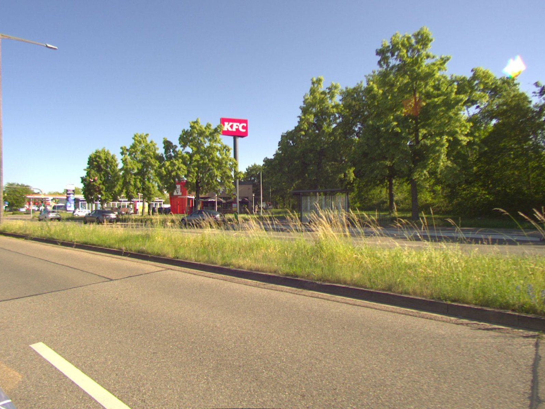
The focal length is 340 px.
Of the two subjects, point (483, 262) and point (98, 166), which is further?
point (98, 166)

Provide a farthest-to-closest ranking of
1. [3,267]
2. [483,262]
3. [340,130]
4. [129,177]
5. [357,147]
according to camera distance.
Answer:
[129,177], [340,130], [357,147], [3,267], [483,262]

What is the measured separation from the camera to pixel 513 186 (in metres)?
24.7

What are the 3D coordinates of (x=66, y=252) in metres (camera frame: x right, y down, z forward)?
(-6.69, 1.51, 10.57)

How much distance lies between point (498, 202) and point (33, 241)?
30.0m

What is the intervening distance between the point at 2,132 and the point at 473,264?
24639 mm

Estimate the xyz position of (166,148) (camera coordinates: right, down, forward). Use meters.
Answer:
(-12.82, -6.51, 39.88)

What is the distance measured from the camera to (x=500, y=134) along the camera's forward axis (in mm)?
23976

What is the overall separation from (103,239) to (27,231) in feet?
25.6

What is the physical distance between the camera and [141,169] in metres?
46.4

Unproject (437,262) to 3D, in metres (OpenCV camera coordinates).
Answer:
(2.96, 1.02, 6.39)

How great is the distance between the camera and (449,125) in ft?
69.4

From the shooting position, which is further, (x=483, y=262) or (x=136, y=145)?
(x=136, y=145)

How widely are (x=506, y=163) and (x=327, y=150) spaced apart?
1244 cm

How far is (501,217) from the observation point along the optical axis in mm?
26206

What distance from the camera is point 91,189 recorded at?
174 ft

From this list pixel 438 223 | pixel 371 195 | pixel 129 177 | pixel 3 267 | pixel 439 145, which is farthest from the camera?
pixel 371 195

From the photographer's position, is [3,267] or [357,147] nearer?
[3,267]

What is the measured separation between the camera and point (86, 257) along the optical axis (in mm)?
9334

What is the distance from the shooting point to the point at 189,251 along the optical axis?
8.51 metres

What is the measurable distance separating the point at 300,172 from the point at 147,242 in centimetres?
2174

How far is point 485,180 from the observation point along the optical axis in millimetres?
27677

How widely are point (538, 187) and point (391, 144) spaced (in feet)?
46.7
